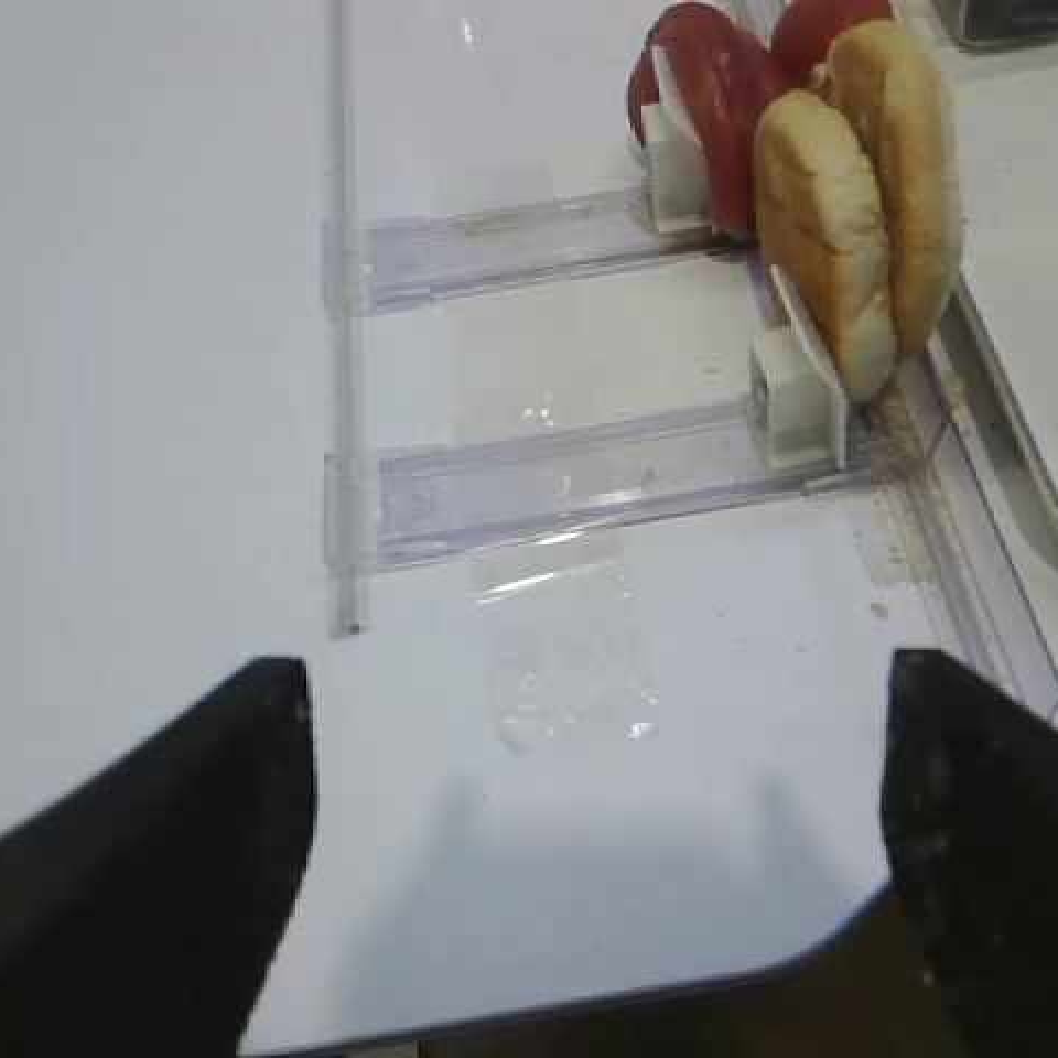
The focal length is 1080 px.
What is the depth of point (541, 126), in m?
0.415
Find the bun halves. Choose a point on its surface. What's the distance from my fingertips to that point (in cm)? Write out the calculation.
Where the fingertips would meet: pixel (600, 726), depth ≈ 12.1 cm
Bun halves: pixel (854, 199), depth ≈ 26.6 cm
Forward = object depth − fingertip depth = 26.6 − 12.1 = 14.5 cm
Right of the fingertips ≈ 6.4 cm
Down from the fingertips ≈ -9.6 cm
Distance = √(forward² + right² + down²) = √(14.5² + 6.4² + (-9.6)²) = 18.5 cm
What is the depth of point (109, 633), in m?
0.311
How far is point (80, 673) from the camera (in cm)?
30.6
